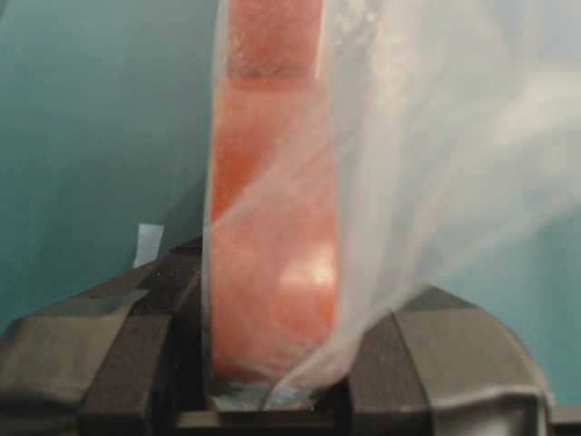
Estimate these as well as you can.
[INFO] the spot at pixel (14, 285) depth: 14.6 cm
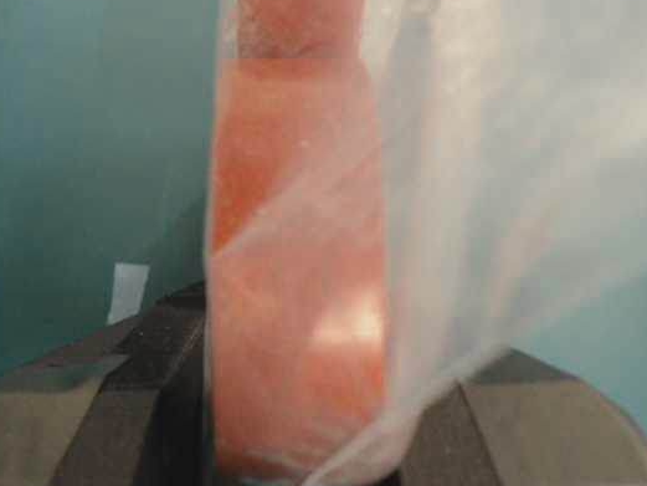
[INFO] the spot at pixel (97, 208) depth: 16.0 cm
